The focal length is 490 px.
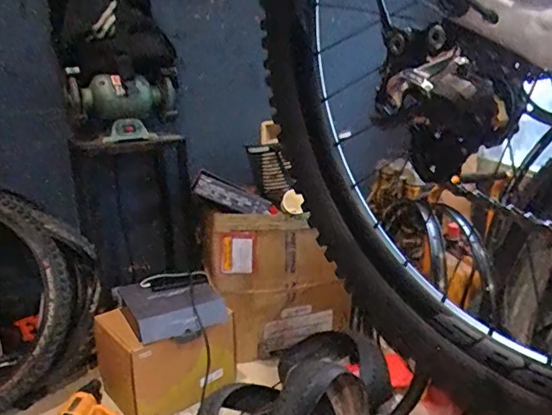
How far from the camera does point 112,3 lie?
123.7cm

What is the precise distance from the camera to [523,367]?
0.40 meters

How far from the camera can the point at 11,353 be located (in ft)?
5.30

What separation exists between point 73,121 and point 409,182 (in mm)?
1020

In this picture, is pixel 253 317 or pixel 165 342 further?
pixel 253 317

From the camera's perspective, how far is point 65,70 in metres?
1.30

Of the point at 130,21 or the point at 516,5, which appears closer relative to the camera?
the point at 516,5

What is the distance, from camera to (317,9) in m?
0.56

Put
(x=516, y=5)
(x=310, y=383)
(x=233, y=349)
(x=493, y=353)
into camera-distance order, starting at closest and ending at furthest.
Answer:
(x=516, y=5)
(x=493, y=353)
(x=310, y=383)
(x=233, y=349)

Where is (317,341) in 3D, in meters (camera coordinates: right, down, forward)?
(0.131, 0.424, 1.557)

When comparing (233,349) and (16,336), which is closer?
(233,349)

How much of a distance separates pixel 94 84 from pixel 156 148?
0.912 feet

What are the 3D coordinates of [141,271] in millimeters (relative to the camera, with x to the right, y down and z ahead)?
(-525, 251, 1918)

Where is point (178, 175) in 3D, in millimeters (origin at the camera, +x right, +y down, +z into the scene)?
(-330, -106, 1661)

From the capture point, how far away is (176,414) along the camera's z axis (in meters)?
1.40

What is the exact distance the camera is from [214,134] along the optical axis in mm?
1591

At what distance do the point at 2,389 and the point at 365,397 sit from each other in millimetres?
968

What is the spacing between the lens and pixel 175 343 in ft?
4.34

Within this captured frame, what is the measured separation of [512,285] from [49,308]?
123.0 cm

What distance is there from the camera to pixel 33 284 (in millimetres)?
1568

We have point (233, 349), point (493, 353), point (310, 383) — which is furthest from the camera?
point (233, 349)

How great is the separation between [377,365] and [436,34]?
1.20 meters

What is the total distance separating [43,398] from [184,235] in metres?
0.72
